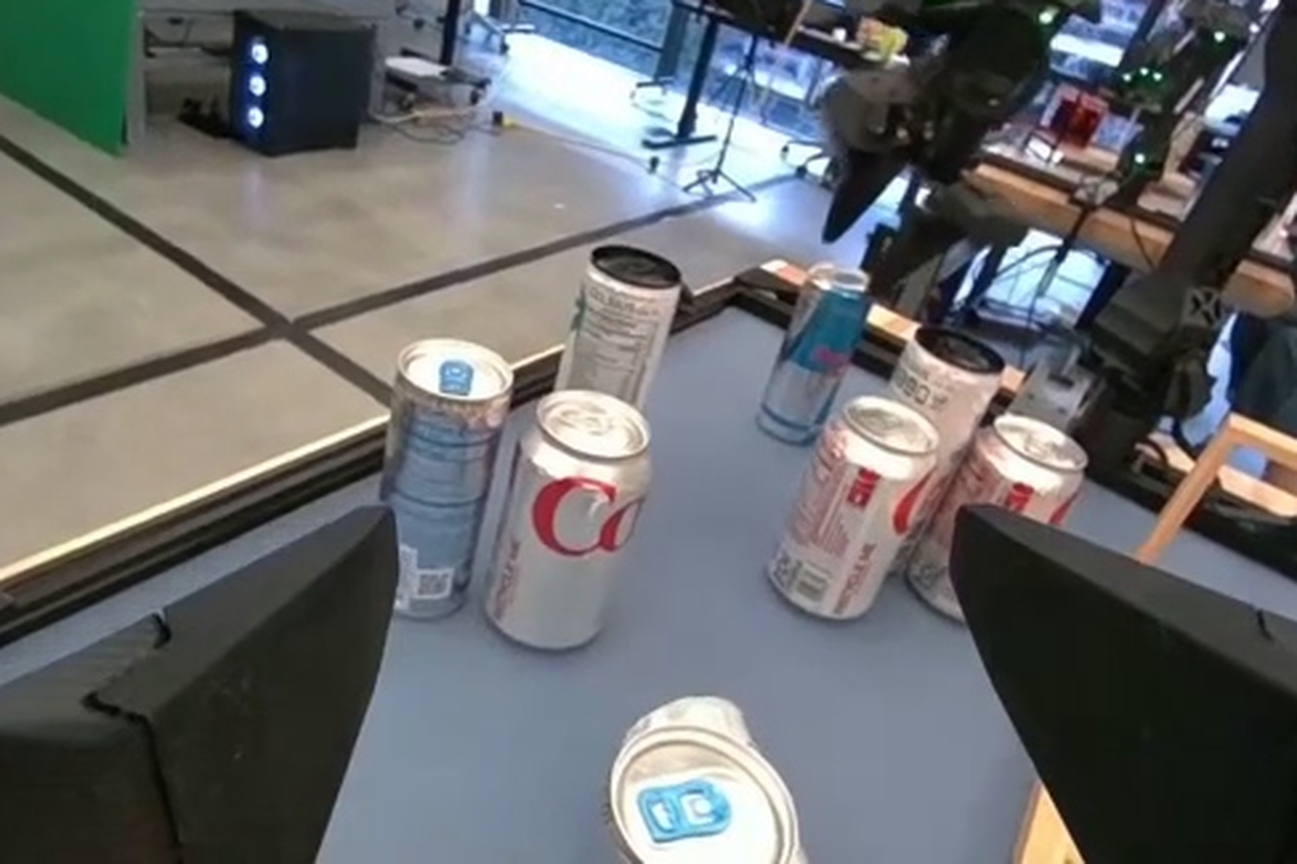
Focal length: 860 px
Is this statement true or false: the red can at (583, 463) is not to the right of the slim blue-and-silver energy-drink can at (833, 307)? Answer: true
Would the camera flash's light be weaker by the time it reached the slim blue-and-silver energy-drink can at (833, 307) than at the red can at (583, 463)? Answer: yes
Reading the scene right to left like a line of text, which comes first, the red can at (583, 463) or the slim blue-and-silver energy-drink can at (833, 307)? Answer: the slim blue-and-silver energy-drink can
